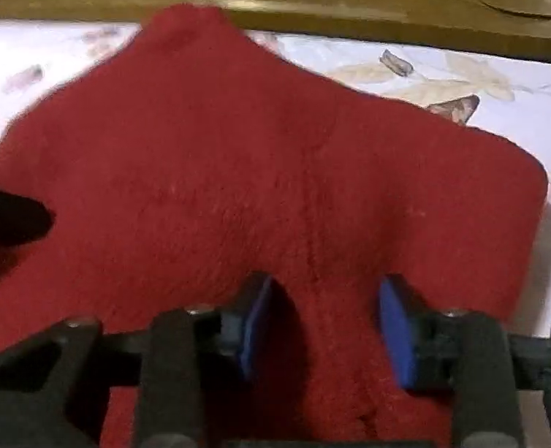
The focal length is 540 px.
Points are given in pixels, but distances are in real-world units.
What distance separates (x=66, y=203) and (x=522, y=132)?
214 mm

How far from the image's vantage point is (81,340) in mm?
87

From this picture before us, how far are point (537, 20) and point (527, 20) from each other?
0.041 feet

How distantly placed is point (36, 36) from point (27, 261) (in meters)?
0.361

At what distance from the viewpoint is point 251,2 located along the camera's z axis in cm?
70.8

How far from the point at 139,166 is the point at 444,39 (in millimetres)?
516

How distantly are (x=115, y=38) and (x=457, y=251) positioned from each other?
0.354m

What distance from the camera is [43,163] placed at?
200 millimetres

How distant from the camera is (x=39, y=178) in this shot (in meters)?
0.196

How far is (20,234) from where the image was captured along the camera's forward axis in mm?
177

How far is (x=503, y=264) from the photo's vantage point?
0.483 feet

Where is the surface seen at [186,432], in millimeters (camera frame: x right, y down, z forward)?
(-12, 26, 65)

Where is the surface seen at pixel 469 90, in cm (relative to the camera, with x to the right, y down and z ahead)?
(10.8, -7.4, 28.5)

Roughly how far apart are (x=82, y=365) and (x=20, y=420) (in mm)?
17

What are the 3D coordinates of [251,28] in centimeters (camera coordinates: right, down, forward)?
(-3.6, -26.3, 70.7)

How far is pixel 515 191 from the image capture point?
0.158 m

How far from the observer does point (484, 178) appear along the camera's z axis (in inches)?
6.31

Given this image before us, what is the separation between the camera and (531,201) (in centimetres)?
15.7
